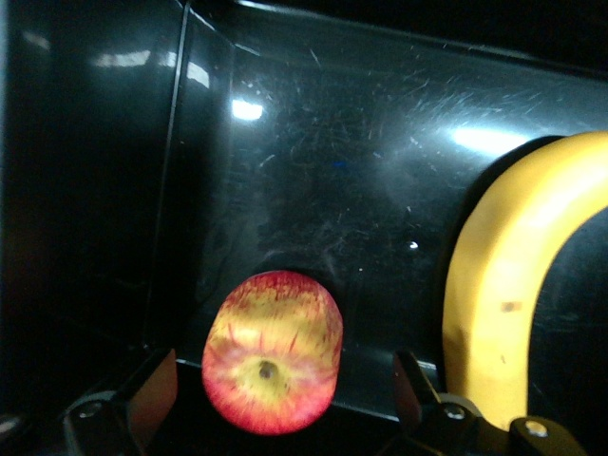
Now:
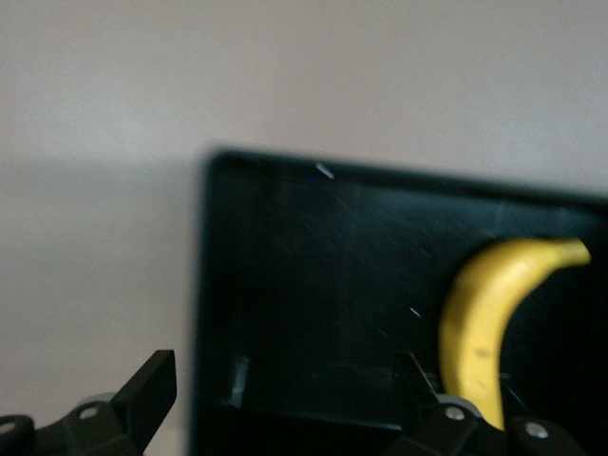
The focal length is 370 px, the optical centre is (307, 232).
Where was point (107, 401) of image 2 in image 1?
on the gripper
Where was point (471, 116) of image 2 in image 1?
out of view
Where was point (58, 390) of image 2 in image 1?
out of view
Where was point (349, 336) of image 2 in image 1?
[314, 270]
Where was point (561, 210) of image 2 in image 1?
out of view
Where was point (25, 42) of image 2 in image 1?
out of view
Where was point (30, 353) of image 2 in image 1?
out of view
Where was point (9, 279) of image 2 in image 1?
out of view
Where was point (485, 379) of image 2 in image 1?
[511, 351]
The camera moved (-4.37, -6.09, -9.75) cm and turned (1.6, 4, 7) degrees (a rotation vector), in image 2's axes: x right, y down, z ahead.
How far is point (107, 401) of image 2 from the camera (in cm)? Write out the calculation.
In image 1: it moves with the camera, so can't triangulate
Depth by eye ≈ 11.4 cm
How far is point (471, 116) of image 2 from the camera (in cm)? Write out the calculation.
In image 1: out of view, so can't triangulate
Depth by eye ≈ 27.9 cm
